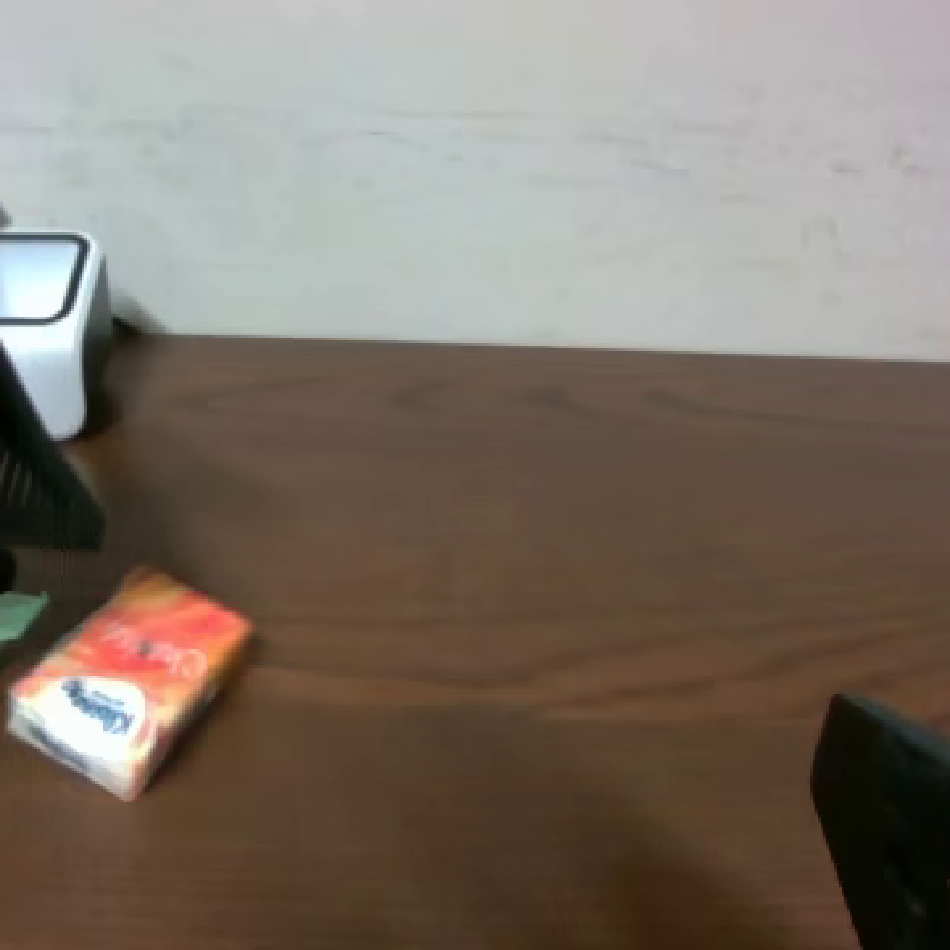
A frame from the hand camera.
Prompt: How much reach is still needed along the approach axis to get level with the orange packet @ (x=127, y=676)?
Response: 16 cm.

Prompt: sideways offset the orange packet @ (x=127, y=676) vs gripper
Response: 8 cm left.

